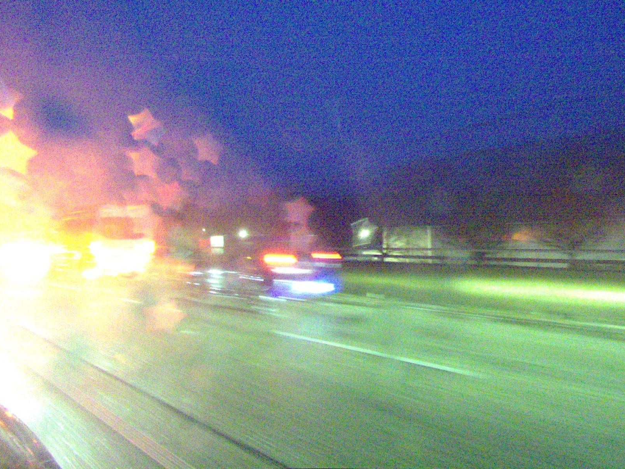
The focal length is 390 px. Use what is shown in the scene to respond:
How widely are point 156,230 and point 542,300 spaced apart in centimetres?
1222

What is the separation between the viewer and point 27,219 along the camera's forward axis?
136ft

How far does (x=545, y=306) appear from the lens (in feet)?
21.6

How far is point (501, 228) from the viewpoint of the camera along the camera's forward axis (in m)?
33.7

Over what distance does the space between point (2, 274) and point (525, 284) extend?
76.9ft

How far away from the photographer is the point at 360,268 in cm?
935

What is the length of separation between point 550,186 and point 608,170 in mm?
3729

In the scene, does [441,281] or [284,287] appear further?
[441,281]

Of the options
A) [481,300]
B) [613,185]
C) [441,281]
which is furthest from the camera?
[613,185]

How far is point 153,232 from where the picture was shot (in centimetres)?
1404

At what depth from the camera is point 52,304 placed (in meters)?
9.74

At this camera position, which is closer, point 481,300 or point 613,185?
point 481,300

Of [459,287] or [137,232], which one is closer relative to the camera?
[459,287]

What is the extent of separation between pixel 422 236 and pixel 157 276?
48737 millimetres

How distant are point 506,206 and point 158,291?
30168 millimetres

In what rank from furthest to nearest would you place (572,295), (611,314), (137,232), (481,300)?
(137,232) > (481,300) > (572,295) > (611,314)

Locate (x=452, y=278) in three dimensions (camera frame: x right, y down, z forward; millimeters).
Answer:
(2831, 876, 7807)

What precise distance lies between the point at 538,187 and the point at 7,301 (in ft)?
106

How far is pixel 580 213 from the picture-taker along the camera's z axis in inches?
1087

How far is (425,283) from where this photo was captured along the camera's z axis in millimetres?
8163

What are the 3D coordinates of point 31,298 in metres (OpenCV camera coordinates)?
(-7.87, 1.73, 11.20)

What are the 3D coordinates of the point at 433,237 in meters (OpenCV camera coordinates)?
(16.87, 0.40, 53.56)

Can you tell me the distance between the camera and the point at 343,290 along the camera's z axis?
7.64 m
